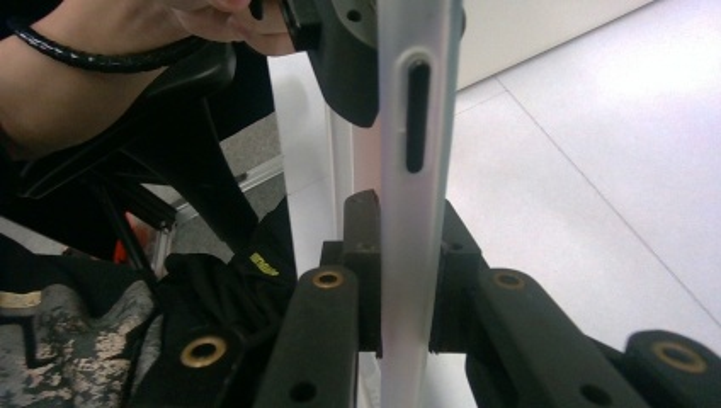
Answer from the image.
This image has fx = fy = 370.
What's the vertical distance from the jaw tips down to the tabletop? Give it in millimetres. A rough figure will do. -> Approx. 123 mm
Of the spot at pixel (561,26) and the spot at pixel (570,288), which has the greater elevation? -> The spot at pixel (561,26)
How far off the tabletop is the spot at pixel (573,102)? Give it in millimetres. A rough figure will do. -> Approx. 0 mm
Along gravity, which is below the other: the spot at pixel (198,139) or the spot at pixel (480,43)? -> The spot at pixel (198,139)
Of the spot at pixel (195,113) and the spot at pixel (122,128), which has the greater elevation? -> The spot at pixel (122,128)
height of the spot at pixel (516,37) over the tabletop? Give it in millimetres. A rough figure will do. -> Approx. 31 mm
